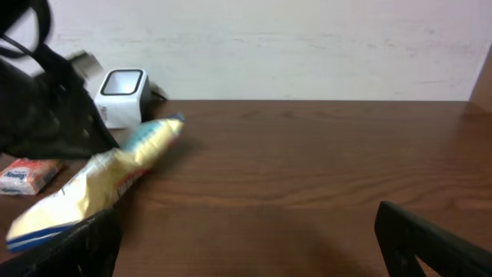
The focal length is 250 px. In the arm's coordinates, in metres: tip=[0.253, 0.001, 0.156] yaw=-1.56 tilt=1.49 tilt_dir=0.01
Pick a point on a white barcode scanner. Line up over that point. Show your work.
White barcode scanner: pixel (121, 100)
Where the gripper would land: below the image
Offset right in the image ≈ -0.231 m
Offset up in the image ≈ 0.372 m
Image right, in the arm's axes = (cos(yaw), sin(yaw)) = (cos(-1.56), sin(-1.56)) = (0.011, -1.000)
Image up, in the arm's axes = (-sin(yaw), cos(yaw)) = (1.000, 0.011)
Move = offset right × image right + offset up × image up = -0.231 × (0.011, -1.000) + 0.372 × (1.000, 0.011) = (0.369, 0.235) m
Target = tip + move = (0.253, 0.001) + (0.369, 0.235) = (0.622, 0.236) m
Length of the move = √(0.369² + 0.235²) = 0.437 m
Lined up already (within 0.02 m)? 0.437 ≥ 0.02, so no
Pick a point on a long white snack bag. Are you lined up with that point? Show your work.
Long white snack bag: pixel (103, 180)
Where the gripper would land: below the image
Offset right in the image ≈ -0.158 m
Offset up in the image ≈ 0.152 m
Image right, in the arm's axes = (cos(yaw), sin(yaw)) = (cos(-1.56), sin(-1.56)) = (0.011, -1.000)
Image up, in the arm's axes = (-sin(yaw), cos(yaw)) = (1.000, 0.011)
Move = offset right × image right + offset up × image up = -0.158 × (0.011, -1.000) + 0.152 × (1.000, 0.011) = (0.150, 0.160) m
Target = tip + move = (0.253, 0.001) + (0.150, 0.160) = (0.403, 0.161) m
Length of the move = √(0.150² + 0.160²) = 0.219 m
Lined up (within 0.02 m)? 0.219 ≥ 0.02, so no
